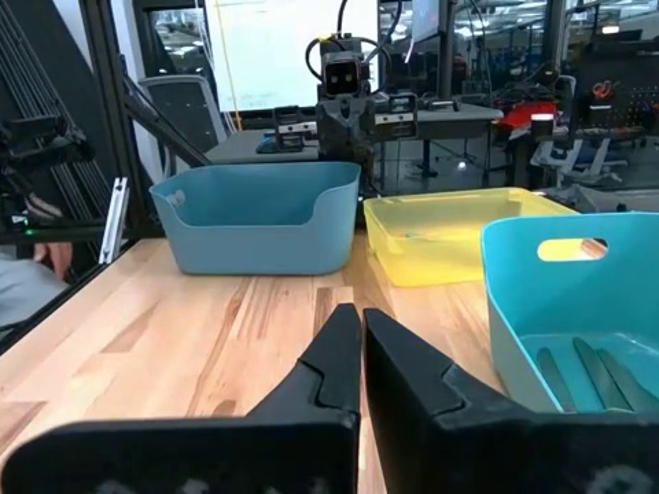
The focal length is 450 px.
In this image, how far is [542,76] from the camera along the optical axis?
272.4 cm

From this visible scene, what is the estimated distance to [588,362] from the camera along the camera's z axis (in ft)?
1.249

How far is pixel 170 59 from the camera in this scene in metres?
3.526

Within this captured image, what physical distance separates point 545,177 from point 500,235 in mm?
3536

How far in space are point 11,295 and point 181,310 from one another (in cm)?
29.1

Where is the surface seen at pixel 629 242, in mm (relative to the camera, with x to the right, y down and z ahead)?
(262, -4, 387)

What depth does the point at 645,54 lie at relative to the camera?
6.585ft

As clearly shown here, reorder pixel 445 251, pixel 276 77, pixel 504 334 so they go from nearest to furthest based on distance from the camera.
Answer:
pixel 504 334, pixel 445 251, pixel 276 77

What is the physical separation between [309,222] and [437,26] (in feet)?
2.906

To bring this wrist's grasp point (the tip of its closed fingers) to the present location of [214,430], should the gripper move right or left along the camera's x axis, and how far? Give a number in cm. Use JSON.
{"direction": "left", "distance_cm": 1.9}

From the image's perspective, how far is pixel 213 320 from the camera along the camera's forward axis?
496 millimetres

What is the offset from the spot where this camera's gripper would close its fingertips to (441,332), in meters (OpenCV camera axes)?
(0.103, 0.068, 0.340)

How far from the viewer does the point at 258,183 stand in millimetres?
714

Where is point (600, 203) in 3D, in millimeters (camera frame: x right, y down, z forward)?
(2062, -330, 3373)

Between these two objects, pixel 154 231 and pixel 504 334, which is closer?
pixel 504 334

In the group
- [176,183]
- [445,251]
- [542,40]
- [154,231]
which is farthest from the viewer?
[542,40]

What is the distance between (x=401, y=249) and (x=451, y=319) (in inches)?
3.93

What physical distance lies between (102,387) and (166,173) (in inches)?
17.30

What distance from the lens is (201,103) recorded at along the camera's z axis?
2.067 metres

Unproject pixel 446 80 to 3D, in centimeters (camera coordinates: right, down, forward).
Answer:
(37.1, -52.8, 140.5)

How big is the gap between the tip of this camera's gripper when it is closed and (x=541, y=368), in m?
0.334

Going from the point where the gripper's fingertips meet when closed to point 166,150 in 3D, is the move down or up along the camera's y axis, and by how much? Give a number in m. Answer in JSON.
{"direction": "up", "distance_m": 0.180}

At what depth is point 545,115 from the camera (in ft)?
7.443

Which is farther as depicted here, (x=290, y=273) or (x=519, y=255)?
(x=290, y=273)

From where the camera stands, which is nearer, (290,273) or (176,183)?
(290,273)

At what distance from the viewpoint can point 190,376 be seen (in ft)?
1.316

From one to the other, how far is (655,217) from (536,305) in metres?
0.123
